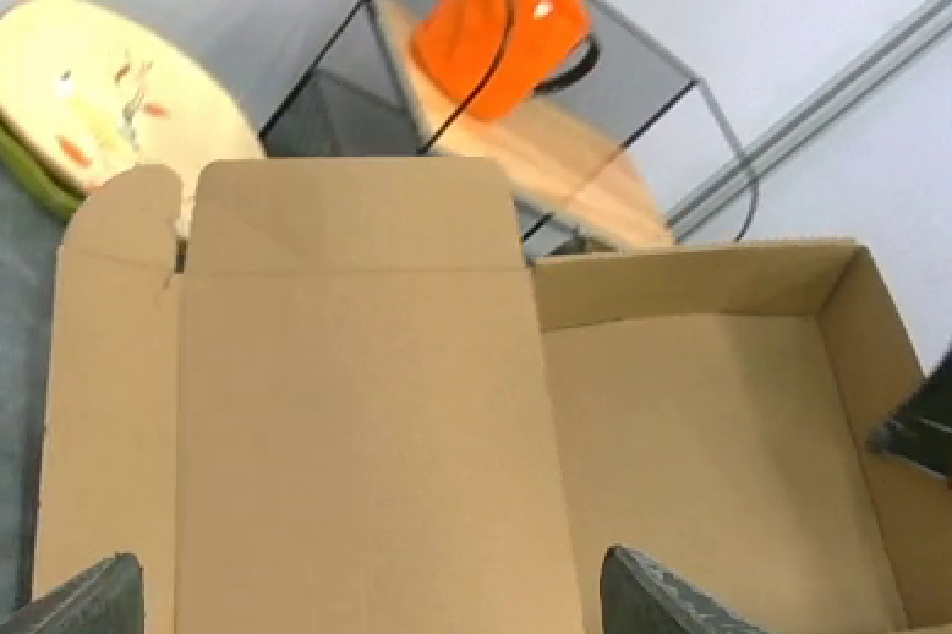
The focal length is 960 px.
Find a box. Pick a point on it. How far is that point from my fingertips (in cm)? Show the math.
Where the fingertips would meet: at (369, 574), depth: about 14.9 cm
Box: at (304, 419), depth: about 40.1 cm
Forward = object depth - fingertip depth = 40.1 - 14.9 = 25.2 cm
Right of the fingertips: about -3.0 cm
Down from the fingertips: about -3.3 cm
Straight-line distance = sqrt(forward^2 + right^2 + down^2) = sqrt(25.2^2 + (-3.0)^2 + (-3.3)^2) = 25.6 cm
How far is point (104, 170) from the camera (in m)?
0.600
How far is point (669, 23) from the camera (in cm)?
83.1
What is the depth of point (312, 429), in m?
0.400
